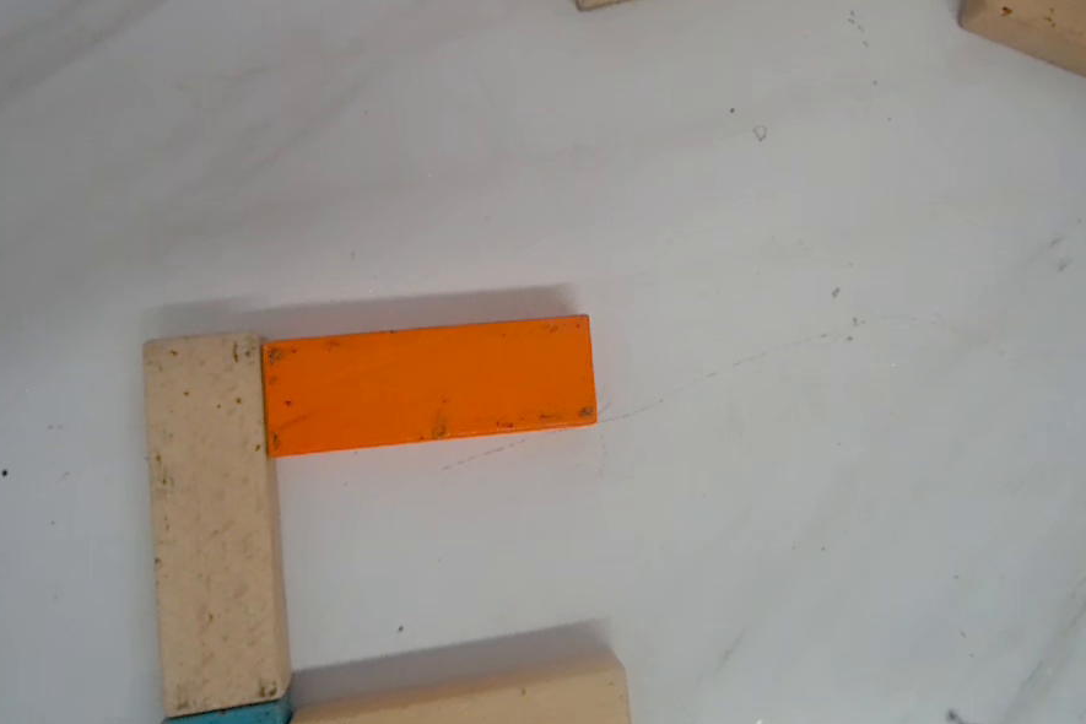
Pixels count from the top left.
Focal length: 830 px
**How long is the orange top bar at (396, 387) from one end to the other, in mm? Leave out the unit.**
88

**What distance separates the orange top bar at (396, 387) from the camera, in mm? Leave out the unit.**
223

